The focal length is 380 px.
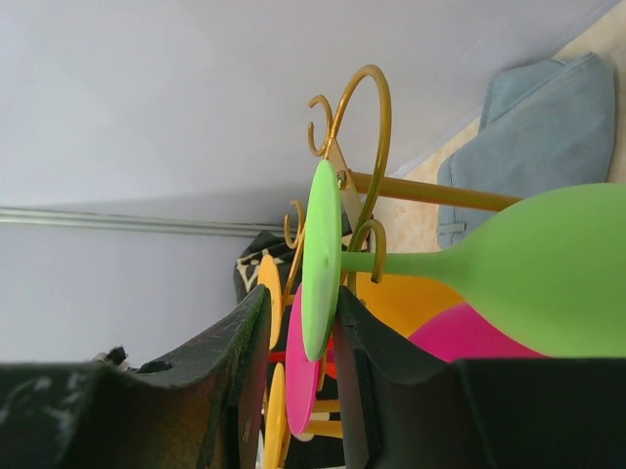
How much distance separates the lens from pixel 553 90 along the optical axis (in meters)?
0.399

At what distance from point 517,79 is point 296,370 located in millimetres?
443

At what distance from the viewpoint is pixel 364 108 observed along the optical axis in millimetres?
581

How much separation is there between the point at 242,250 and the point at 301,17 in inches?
28.26

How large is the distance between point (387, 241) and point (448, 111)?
305 millimetres

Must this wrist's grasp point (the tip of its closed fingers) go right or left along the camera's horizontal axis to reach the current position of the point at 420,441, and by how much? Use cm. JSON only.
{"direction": "right", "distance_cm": 1.8}

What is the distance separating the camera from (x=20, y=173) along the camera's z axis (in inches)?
29.08

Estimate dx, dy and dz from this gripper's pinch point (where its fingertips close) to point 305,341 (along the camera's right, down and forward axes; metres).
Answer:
(0.001, 0.022, 0.007)

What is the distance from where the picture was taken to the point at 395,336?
0.092m

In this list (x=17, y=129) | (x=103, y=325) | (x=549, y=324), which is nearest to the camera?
(x=549, y=324)

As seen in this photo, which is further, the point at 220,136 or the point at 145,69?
the point at 220,136

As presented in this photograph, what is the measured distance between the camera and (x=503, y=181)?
0.485 meters

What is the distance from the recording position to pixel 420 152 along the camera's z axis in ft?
2.311

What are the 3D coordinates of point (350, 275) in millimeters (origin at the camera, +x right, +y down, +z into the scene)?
(15, 15, 156)

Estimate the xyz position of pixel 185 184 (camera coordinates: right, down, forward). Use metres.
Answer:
(-0.271, -0.114, 0.812)

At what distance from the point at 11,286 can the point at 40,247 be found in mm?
105

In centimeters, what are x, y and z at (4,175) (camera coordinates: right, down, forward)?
(-60.7, -12.3, 74.5)

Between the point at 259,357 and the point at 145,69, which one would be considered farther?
the point at 145,69

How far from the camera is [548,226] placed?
0.132 metres

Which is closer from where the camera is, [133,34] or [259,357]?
[259,357]

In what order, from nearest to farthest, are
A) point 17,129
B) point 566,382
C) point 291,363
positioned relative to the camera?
point 566,382 → point 291,363 → point 17,129

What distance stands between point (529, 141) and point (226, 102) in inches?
15.98

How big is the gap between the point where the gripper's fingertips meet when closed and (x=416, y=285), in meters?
0.197

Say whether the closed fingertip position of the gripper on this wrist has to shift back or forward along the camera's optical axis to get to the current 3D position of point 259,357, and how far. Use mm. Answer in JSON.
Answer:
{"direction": "back", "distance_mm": 40}

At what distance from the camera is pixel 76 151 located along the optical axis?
0.674 metres

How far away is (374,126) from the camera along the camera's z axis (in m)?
0.628
